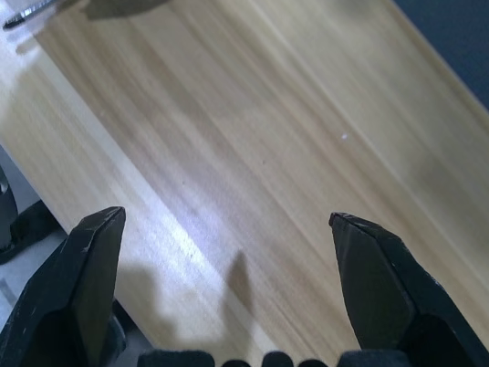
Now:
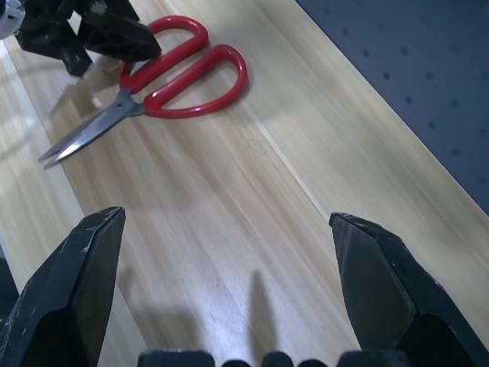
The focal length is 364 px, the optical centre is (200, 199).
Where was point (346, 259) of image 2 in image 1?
on the gripper
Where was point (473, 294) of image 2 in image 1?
[360, 52]
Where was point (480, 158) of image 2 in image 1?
out of view
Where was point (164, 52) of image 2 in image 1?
out of view
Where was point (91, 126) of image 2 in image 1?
out of view
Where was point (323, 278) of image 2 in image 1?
[240, 48]
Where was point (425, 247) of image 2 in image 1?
[323, 19]
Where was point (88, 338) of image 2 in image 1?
on the gripper
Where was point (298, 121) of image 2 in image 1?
out of view
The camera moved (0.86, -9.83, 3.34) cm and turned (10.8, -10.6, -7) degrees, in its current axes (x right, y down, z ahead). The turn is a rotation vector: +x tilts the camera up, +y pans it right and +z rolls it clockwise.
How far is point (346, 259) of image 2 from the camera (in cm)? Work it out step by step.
Match in image 1: it moves with the camera, so can't triangulate
Estimated depth: about 11.3 cm
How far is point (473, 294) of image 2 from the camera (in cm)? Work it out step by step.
Match in image 1: (360, 52)
Lens distortion: small
Without the rotation = (360, 52) rotated by (-10.8, 10.6, 7) degrees = (451, 141)
Parallax in y = 141 - 294 = -153 px
Pixels from centre = 141 - 199 = -58 px
Depth = (focal length * move down - pixels from centre * move ahead) / parallax = (364 * (-9.83) - (-58) * 3.34) / (-153) = (-3578.12 - (-193.72)) / (-153) = -3384.4 / (-153) = 22.1 cm
